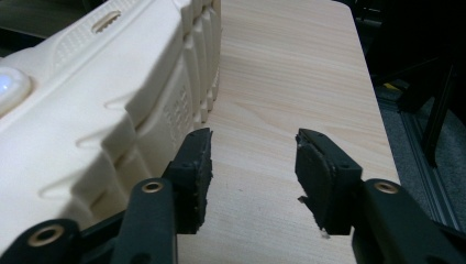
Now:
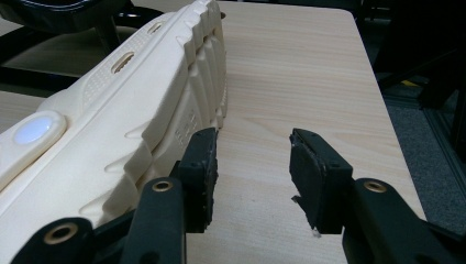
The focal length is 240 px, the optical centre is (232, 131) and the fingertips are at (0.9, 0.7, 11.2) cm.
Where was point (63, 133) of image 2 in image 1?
[26, 96]
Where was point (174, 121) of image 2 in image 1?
[163, 96]
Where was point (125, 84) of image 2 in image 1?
[108, 46]
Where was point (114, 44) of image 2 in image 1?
[96, 3]
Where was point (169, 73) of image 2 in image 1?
[163, 38]
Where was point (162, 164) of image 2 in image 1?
[146, 143]
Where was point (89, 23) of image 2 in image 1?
out of view
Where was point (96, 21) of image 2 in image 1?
out of view
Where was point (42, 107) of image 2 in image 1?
[2, 63]
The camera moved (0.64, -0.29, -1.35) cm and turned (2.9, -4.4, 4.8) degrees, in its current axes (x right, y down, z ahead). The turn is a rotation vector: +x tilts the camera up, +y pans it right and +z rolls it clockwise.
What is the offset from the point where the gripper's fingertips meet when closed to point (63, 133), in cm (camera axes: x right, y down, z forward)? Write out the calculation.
In image 1: (26, 96)
Lens distortion: small
Without the rotation = (26, 96) rotated by (-2.9, 4.4, -4.8) degrees = (55, 125)
Parallax in x = 55 − 63 = -8 px, too small to triangulate
Depth ≈ 10.8 cm
Right of the camera = (x − centre x) × depth / focal length = (63 − 232) × 10.8 / 240 = -7.6 cm
Down from the camera = (y − centre y) × depth / focal length = (133 − 131) × 10.8 / 240 = 0.1 cm
Offset = (right, down, depth) − fingertips = (-7.6, 0.1, 10.8) − (0.9, 0.7, 11.2) = (-8.5, -0.6, -0.4) cm
Between the fingers? no
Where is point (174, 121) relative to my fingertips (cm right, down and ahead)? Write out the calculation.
In image 1: (163, 96)
Lens distortion: small
Without the rotation = (163, 96) rotated by (-2.9, 4.4, -4.8) degrees = (181, 114)
Parallax in x = 181 − 174 = 7 px, too small to triangulate
Depth ≈ 13.0 cm
Right of the camera = (x − centre x) × depth / focal length = (174 − 232) × 13.0 / 240 = -3.1 cm
Down from the camera = (y − centre y) × depth / focal length = (121 − 131) × 13.0 / 240 = -0.5 cm
Offset = (right, down, depth) − fingertips = (-3.1, -0.5, 13.0) − (0.9, 0.7, 11.2) = (-4.0, -1.2, 1.8) cm
Between the fingers? no
